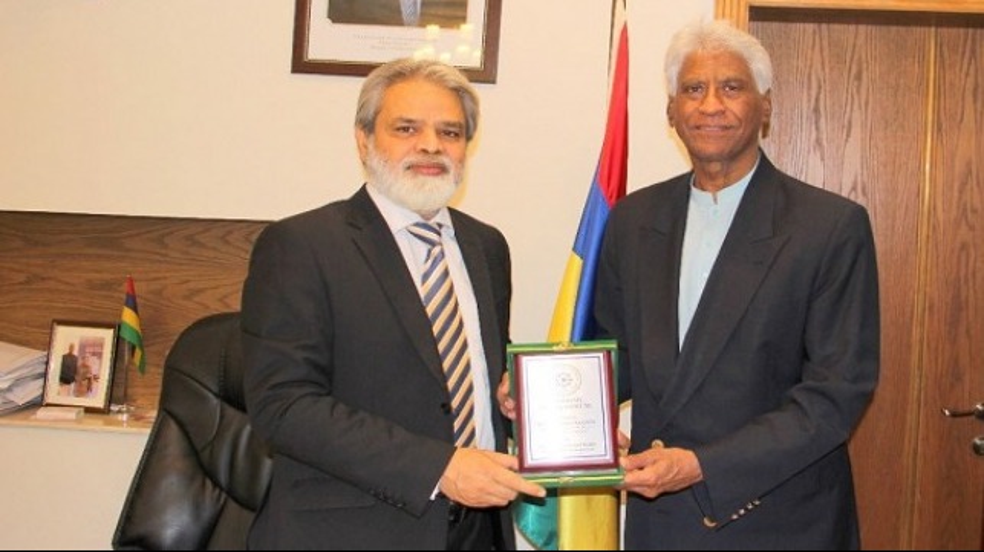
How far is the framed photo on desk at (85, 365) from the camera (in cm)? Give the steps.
Endpoints: (85, 321), (75, 407)
Physical size ~ 27.5 cm
Size in the image = sqrt((85 - 75)**2 + (407 - 321)**2) = 87 px
Focal length ~ 1100 px
Depth = focal length * physical size / size in the image = 1100 * 27.5 / 87 = 347.7 cm
